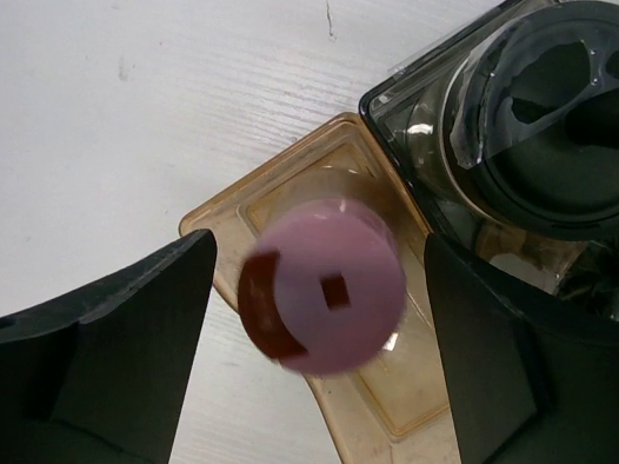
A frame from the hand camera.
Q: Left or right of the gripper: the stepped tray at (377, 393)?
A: Right, I think.
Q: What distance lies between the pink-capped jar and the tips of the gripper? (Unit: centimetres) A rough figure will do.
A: Looks like 3 cm.
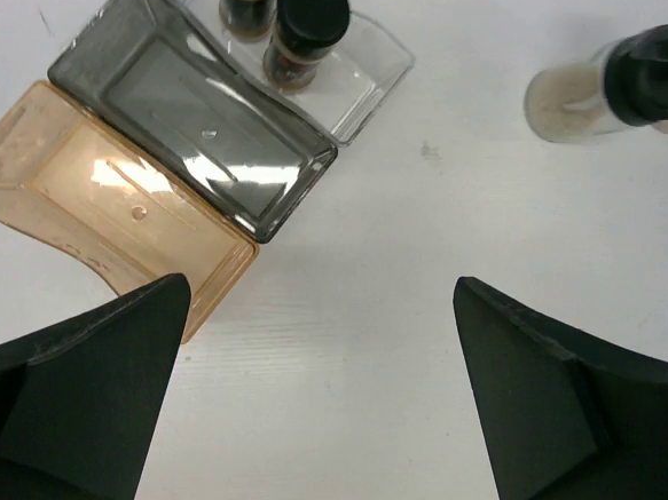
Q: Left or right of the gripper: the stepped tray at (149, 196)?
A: Left, I think.
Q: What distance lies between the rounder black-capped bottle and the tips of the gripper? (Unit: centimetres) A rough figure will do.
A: Looks like 26 cm.
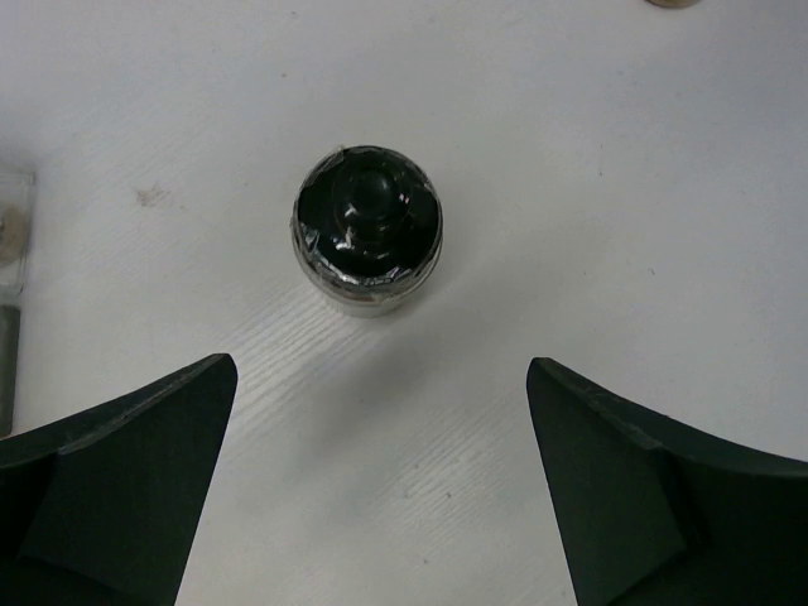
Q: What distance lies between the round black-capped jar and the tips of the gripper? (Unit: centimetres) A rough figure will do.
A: Looks like 5 cm.
